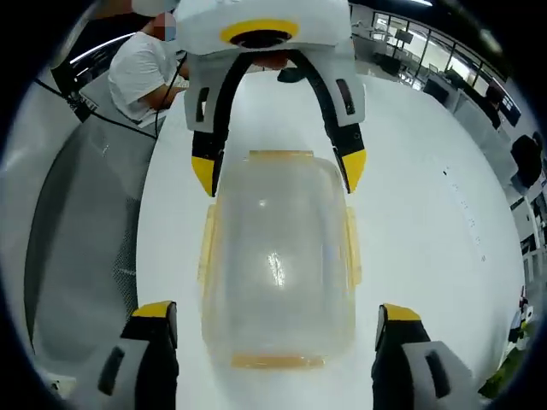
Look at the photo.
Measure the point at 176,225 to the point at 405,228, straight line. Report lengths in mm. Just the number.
314
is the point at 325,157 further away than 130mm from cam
yes
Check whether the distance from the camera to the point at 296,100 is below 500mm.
yes
